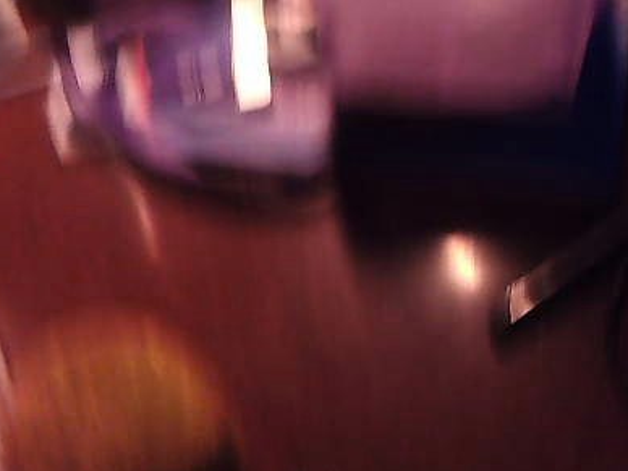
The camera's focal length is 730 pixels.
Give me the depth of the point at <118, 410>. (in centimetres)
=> 21.1 cm
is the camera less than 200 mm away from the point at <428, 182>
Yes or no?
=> no
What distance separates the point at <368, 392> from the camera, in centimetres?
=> 25.3 cm
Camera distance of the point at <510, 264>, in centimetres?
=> 27.0 cm
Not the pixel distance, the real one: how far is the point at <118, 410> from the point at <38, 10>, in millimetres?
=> 284 mm
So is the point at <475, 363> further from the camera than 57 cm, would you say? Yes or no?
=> no
